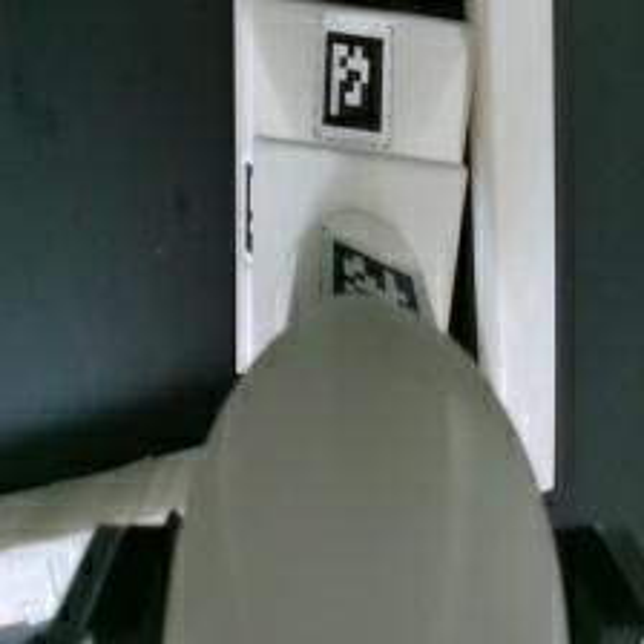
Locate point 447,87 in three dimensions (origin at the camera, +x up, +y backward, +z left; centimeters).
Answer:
(4.6, -16.4, -4.3)

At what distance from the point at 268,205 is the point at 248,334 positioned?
40 mm

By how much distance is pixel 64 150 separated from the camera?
0.188m

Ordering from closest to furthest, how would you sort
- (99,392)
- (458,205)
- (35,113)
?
(458,205), (35,113), (99,392)

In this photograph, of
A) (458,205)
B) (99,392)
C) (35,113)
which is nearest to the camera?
(458,205)

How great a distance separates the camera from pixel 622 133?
18.4 centimetres

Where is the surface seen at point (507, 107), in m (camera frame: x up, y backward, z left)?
(0.039, -0.152, -0.060)

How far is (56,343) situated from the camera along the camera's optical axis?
7.99 inches

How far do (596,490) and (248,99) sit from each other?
7.32 inches

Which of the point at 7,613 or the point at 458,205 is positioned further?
the point at 7,613

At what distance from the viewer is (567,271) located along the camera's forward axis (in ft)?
0.639

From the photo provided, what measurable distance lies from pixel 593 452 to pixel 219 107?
0.188 meters

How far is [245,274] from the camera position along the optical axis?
18.2cm

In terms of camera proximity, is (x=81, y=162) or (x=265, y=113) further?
(x=81, y=162)

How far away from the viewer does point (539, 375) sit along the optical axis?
0.173m

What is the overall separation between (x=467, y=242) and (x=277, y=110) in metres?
0.083

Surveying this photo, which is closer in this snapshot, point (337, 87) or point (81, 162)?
point (337, 87)

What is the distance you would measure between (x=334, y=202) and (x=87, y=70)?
10.8 centimetres

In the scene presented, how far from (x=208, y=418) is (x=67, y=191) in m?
0.080

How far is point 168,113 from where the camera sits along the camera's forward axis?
18.5 cm

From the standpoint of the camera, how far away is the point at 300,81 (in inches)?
6.50

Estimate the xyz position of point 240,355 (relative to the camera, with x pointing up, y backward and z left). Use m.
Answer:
(-0.009, -0.190, 0.036)

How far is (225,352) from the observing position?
0.665 feet
